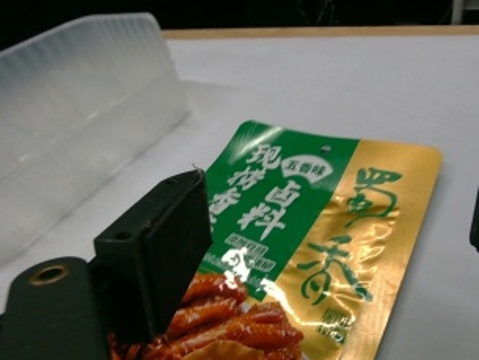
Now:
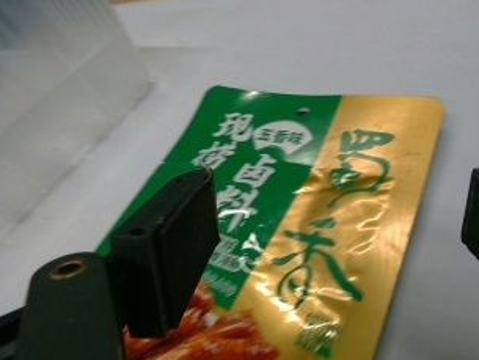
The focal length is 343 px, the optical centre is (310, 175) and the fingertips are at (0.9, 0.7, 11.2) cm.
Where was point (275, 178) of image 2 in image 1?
[300, 201]
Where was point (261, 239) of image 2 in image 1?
[288, 248]
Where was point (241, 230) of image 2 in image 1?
[271, 239]
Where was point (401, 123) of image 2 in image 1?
[407, 165]
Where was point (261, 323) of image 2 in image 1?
[288, 313]
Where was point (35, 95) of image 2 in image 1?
[95, 111]
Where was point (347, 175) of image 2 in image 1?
[361, 203]
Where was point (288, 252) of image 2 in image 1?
[311, 260]
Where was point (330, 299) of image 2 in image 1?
[345, 298]
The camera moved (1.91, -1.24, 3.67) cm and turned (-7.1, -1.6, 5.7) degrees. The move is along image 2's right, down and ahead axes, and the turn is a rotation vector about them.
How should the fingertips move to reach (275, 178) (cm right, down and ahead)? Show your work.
Same point in image 1: (300, 201)
Lens distortion: small
Corrected for the turn = (300, 201) rotated by (7.1, 1.6, -5.7) degrees = (310, 159)
Parallax in x = 310 - 275 = 35 px
Pixels from centre = 310 - 310 = 0 px
Depth = (focal length * move right - pixels from centre * move ahead) / parallax = (343 * 1.91 - 0 * 3.67) / 35 = (655.13 - 0) / 35 = 655.13 / 35 = 18.7 cm
Right of the camera = (x - centre x) * depth / focal length = (275 - 310) * 18.7 / 343 = -1.9 cm
Down from the camera = (y - centre y) * depth / focal length = (178 - 175) * 18.7 / 343 = 0.2 cm
From the fingertips = (right, down, depth) - fingertips = (-1.9, 0.2, 18.7) - (0.9, 0.7, 11.2) = (-2.8, -0.5, 7.5) cm
If I closed now, would that point be between the fingertips? no
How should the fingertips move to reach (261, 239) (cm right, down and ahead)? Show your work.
Same point in image 1: (288, 248)
Lens distortion: small
Corrected for the turn = (288, 248) rotated by (7.1, 1.6, -5.7) degrees = (303, 206)
Parallax in x = 303 - 261 = 42 px
Pixels from centre = 303 - 310 = -7 px
Depth = (focal length * move right - pixels from centre * move ahead) / parallax = (343 * 1.91 - (-7) * 3.67) / 42 = (655.13 - (-25.69)) / 42 = 680.82 / 42 = 16.2 cm
Right of the camera = (x - centre x) * depth / focal length = (261 - 310) * 16.2 / 343 = -2.3 cm
Down from the camera = (y - centre y) * depth / focal length = (239 - 175) * 16.2 / 343 = 3.0 cm
From the fingertips = (right, down, depth) - fingertips = (-2.3, 3.0, 16.2) - (0.9, 0.7, 11.2) = (-3.2, 2.3, 5.0) cm
If I closed now, would that point be between the fingertips? no
